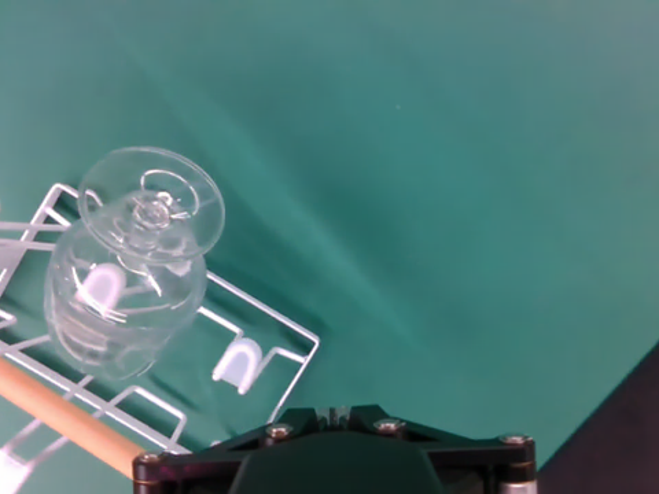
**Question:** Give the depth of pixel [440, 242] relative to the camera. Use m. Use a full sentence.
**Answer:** Looking through the camera, pixel [440, 242] is about 0.478m away.

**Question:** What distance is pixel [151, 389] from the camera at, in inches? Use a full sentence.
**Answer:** Relative to the camera, pixel [151, 389] sits at a depth of 19.0in.

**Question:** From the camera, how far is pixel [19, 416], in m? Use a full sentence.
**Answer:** Pixel [19, 416] has a depth from the camera of 0.490m.

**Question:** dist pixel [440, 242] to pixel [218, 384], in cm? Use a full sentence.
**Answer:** The direct distance between pixel [440, 242] and pixel [218, 384] works out to 20.4cm.

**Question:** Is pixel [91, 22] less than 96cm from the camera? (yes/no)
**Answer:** Yes.

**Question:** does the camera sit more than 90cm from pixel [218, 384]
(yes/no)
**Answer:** No.

